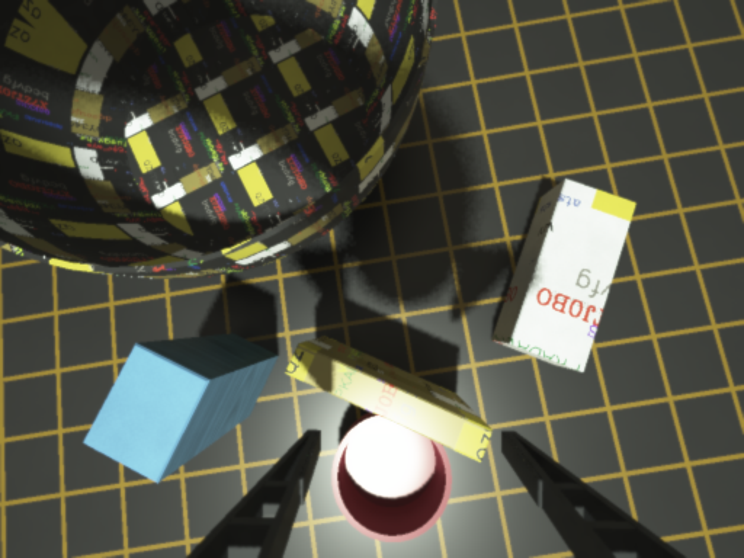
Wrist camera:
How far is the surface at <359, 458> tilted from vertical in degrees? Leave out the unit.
90

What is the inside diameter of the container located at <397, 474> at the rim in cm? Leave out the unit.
6.1

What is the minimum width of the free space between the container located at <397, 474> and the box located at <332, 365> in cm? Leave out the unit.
0.5

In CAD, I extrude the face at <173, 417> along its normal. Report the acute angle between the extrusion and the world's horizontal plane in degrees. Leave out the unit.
90

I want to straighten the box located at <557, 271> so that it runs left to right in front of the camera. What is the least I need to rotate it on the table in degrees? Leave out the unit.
69

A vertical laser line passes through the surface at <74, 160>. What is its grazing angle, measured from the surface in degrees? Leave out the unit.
29

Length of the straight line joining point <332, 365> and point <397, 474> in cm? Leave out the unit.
10.6

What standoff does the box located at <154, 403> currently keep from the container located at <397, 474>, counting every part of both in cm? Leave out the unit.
6.1

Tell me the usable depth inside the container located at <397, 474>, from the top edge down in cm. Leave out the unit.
2.3

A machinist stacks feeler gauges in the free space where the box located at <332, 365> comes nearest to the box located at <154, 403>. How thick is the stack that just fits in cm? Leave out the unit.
2.5

